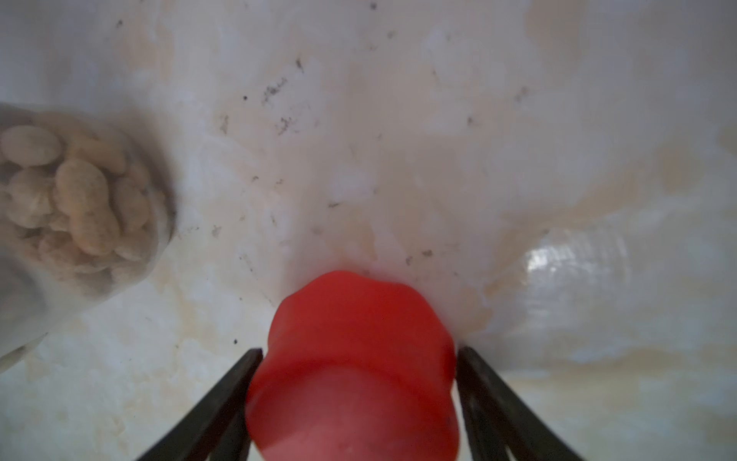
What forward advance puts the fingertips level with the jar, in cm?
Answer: 1.7 centimetres
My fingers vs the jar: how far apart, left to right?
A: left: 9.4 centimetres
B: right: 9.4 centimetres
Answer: A
